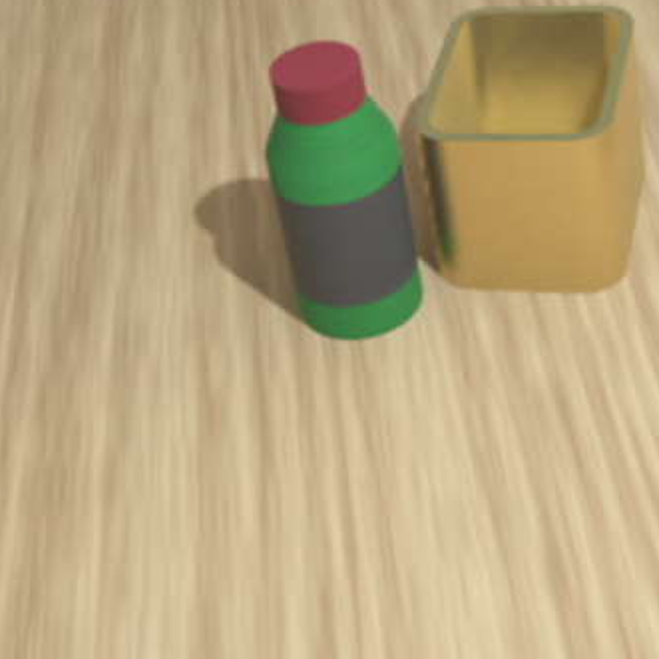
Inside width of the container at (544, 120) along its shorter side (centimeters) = 5.7
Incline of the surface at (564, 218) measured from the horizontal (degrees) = 90
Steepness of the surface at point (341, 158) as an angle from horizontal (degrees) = 65
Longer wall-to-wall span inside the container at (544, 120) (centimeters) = 7.6
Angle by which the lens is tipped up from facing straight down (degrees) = 51
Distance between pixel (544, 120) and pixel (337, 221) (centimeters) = 12.4
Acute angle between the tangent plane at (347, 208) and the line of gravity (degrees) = 1
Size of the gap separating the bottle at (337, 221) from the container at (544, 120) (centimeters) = 0.8
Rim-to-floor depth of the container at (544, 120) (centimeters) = 5.9
